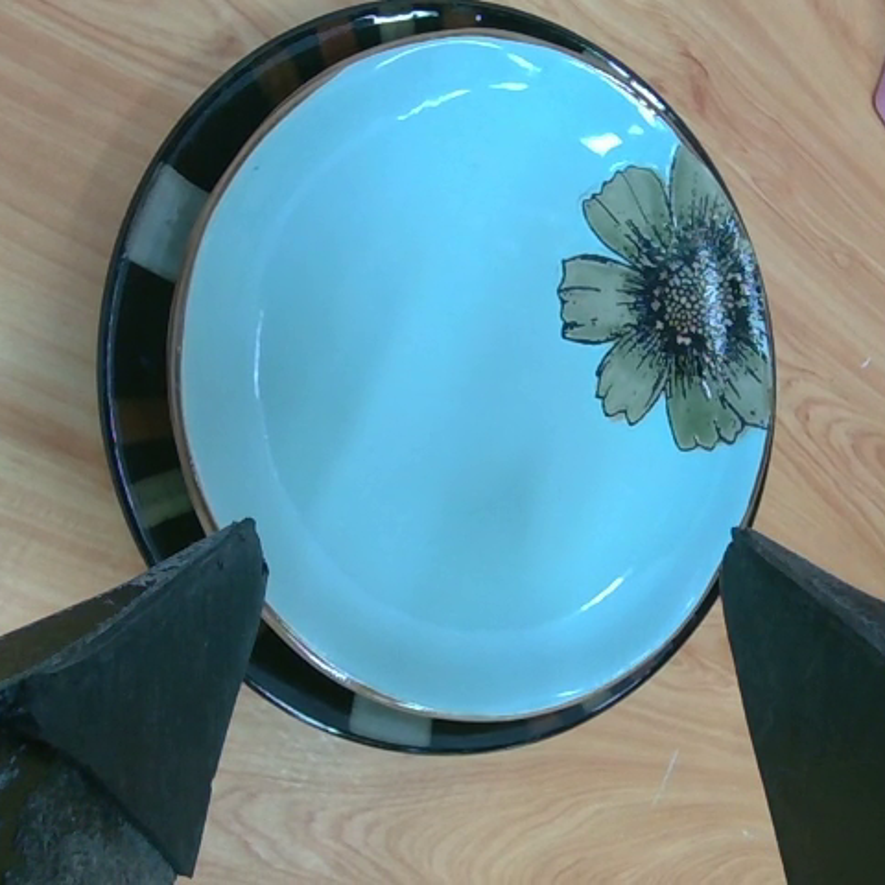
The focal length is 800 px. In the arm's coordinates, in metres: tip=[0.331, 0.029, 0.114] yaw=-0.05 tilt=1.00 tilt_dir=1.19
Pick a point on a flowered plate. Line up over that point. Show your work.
Flowered plate: at (471, 395)
Going straight down, the gripper lands at: (350, 516)
Offset right in the picture ≈ 0.038 m
Offset up in the picture ≈ 0.037 m
Picture right, in the arm's axes = (cos(yaw), sin(yaw)) = (cos(-0.05), sin(-0.05)) = (0.999, -0.050)
Picture up, in the arm's axes = (-sin(yaw), cos(yaw)) = (0.050, 0.999)
Move = offset right × picture right + offset up × picture up = 0.038 × (0.999, -0.050) + 0.037 × (0.050, 0.999) = (0.040, 0.035) m
Goal = tip + move = (0.331, 0.029) + (0.040, 0.035) = (0.371, 0.064) m
Distance to move = √(0.040² + 0.035²) = 0.053 m
Lined up before the move (within 0.02 m)? 0.053 ≥ 0.02, so no
